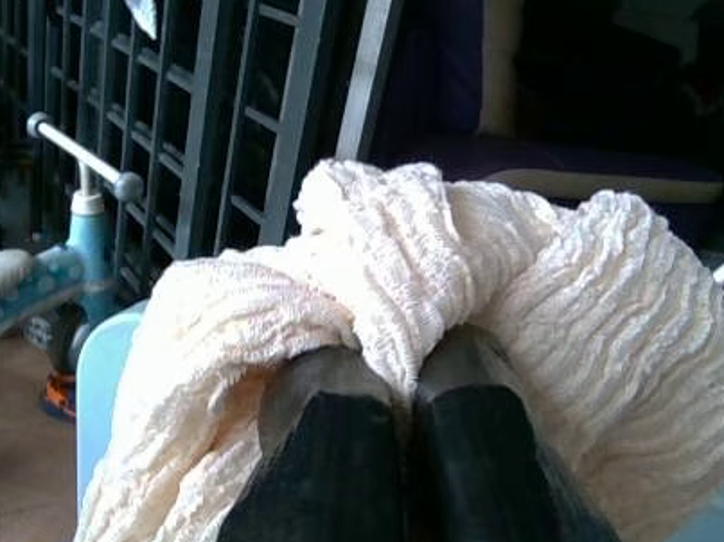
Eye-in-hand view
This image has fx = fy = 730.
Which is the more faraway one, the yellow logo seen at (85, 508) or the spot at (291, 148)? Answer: no yellow logo visible
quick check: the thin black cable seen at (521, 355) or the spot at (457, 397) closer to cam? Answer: not found
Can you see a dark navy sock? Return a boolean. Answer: false
Compute the depth of the spot at (462, 270) in camera coordinates. Answer in m. Roughly is fine. Answer: approximately 0.10 m
Depth to the spot at (600, 332), please. Answer in m. Roughly is fine. Answer: approximately 0.10 m
